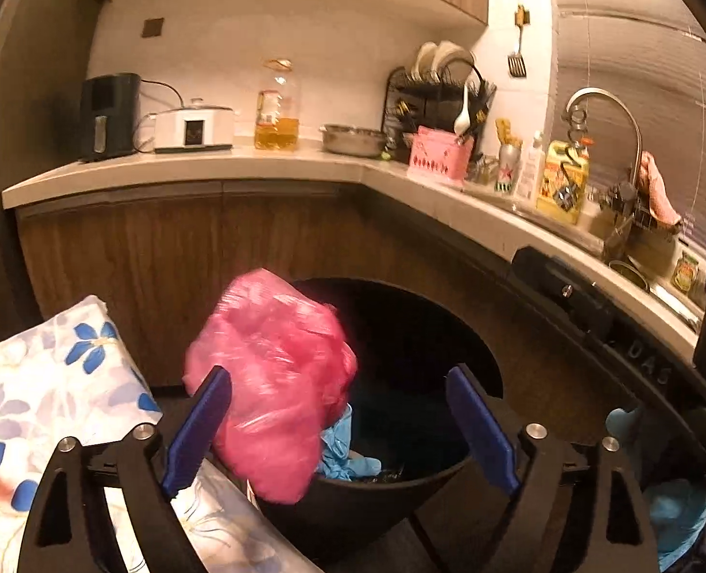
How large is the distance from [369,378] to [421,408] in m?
0.078

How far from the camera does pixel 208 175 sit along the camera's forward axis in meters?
0.578

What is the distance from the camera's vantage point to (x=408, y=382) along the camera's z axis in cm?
33.0

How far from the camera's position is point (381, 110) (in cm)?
119.6

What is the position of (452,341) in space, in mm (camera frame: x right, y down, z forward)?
(98, 53, 281)

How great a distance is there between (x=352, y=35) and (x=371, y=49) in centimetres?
11.3

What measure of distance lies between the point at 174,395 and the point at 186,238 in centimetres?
56.4

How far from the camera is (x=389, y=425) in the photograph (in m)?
0.361

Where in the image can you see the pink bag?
(272,382)

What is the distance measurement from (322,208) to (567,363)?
2.102 ft

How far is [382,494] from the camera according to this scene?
4.87 inches

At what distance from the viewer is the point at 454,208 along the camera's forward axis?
0.435 metres

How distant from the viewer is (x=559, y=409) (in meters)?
0.296

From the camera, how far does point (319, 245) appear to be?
31.22 inches

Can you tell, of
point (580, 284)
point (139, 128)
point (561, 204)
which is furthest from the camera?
point (139, 128)

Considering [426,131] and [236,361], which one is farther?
[426,131]

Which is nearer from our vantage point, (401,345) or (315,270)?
(401,345)

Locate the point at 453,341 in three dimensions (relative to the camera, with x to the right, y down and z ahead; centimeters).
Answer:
(9.9, 5.3, 27.8)
